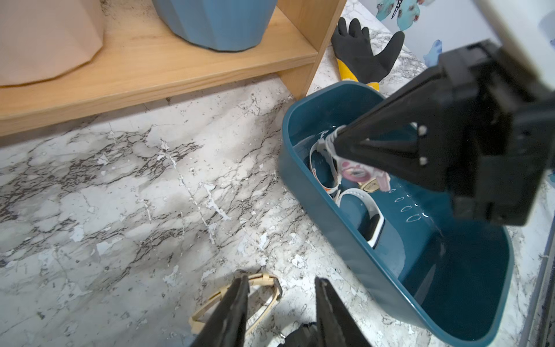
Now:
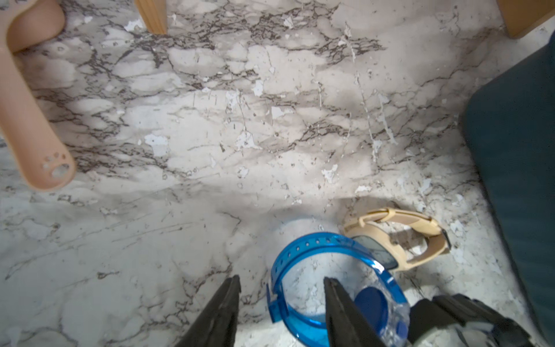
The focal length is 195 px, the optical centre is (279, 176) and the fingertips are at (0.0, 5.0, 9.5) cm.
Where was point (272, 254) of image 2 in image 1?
out of view
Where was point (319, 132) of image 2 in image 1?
[153, 244]
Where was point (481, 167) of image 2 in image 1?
[303, 204]
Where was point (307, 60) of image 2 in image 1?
[128, 186]
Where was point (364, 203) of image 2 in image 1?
[212, 286]
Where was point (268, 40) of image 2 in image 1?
[83, 183]
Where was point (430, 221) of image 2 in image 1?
[262, 277]
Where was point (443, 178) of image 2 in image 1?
[276, 226]
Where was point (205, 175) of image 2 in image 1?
out of view
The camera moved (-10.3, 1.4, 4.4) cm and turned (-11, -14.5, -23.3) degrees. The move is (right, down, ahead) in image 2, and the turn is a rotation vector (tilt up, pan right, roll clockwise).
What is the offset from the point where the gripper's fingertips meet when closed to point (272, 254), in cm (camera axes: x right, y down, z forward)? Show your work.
Match in image 1: out of view, so can't triangulate
Estimated depth ≈ 13.3 cm
Right of the camera ≈ -0.5 cm
Down from the camera ≈ 5.0 cm
Offset = (right, down, depth) - fingertips = (-0.5, 5.0, 13.3) - (0.0, 5.0, 9.5) = (-0.5, 0.0, 3.8) cm
If I closed now, would that point be between the fingertips? no
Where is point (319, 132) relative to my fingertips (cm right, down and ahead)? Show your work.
Match in image 1: (153, 244)
Lens distortion: small
Corrected for the turn = (153, 244) rotated by (11, 14.5, 23.3) degrees = (208, 162)
Disparity in x = 208 - 319 = -111 px
Pixels from centre = 208 - 279 = -71 px
Depth = (focal length * move right - pixels from centre * move ahead) / disparity = (195 * (-10.3) - (-71) * 4.4) / (-111) = (-2008.5 - (-312.4)) / (-111) = -1696.1 / (-111) = 15.3 cm
Right of the camera ≈ 3.1 cm
Down from the camera ≈ -3.2 cm
Offset = (right, down, depth) - fingertips = (3.1, -3.2, 15.3) - (0.0, 5.0, 9.5) = (3.1, -8.2, 5.8) cm
If I closed now, would that point be between the fingertips? no
